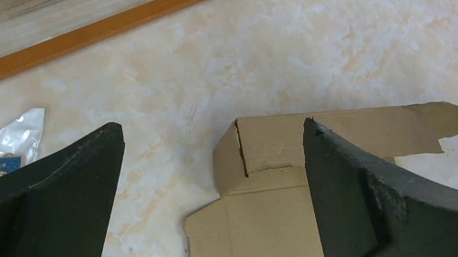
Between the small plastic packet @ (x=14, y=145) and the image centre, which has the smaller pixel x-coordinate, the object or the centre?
the object
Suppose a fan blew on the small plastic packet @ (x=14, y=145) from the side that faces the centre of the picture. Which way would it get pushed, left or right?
left
